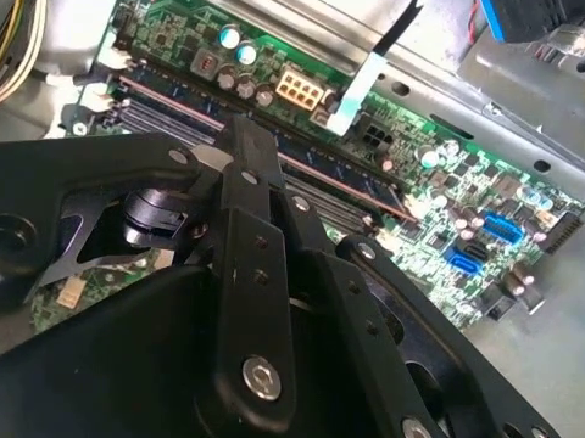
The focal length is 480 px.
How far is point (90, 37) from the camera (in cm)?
22.0
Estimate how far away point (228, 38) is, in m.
0.200
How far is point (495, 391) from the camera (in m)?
0.084
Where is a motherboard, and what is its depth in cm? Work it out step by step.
Position in the image: (463, 219)
Edge pixels: (103, 36), (530, 266)
Apparent span = √((530 - 103)² + (266 - 36)²) = 485 px
Actual span ≈ 24.4 cm
Depth = focal length · actual span / apparent span = 480 · 24.4 / 485 = 24.1 cm
